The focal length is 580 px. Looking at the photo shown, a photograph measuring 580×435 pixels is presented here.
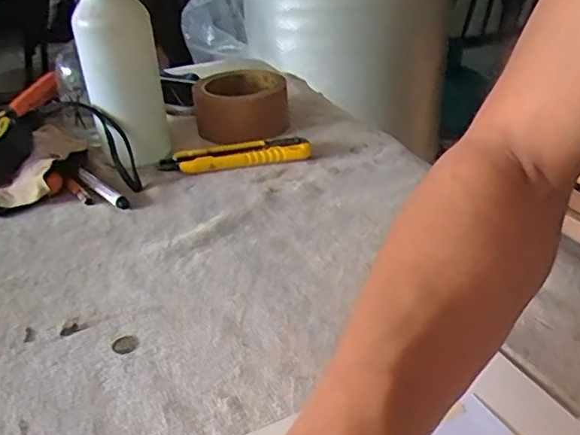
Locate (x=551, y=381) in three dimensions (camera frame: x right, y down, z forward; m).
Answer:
(0.141, 0.088, 0.314)

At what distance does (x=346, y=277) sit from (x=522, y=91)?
175mm

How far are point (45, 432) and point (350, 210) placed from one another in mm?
279

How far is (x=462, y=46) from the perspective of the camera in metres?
2.316

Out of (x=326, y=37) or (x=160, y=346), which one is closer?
(x=160, y=346)

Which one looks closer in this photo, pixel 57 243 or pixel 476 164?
pixel 476 164

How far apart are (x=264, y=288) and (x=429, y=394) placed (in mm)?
191

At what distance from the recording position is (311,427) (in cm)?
20.6

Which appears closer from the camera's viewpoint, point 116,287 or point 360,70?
point 116,287

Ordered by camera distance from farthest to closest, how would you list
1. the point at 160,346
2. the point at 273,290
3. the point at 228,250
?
the point at 228,250
the point at 273,290
the point at 160,346

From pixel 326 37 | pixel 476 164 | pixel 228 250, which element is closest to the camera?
pixel 476 164

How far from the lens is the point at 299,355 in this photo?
0.339 metres

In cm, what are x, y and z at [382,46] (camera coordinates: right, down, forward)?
(24.8, -45.9, 155.0)

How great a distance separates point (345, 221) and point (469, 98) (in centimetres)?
206.8

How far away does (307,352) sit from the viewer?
13.41 inches

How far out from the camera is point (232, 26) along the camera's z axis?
196.1 cm

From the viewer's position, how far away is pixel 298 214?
48.4 cm

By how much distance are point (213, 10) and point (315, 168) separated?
1.486m

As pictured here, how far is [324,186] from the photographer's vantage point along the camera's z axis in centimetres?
52.3

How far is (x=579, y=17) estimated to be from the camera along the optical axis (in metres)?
0.253

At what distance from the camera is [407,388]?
0.214m

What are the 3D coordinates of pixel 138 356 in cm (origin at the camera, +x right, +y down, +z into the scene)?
(-9.0, 8.2, 34.3)

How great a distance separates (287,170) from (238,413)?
11.46 inches
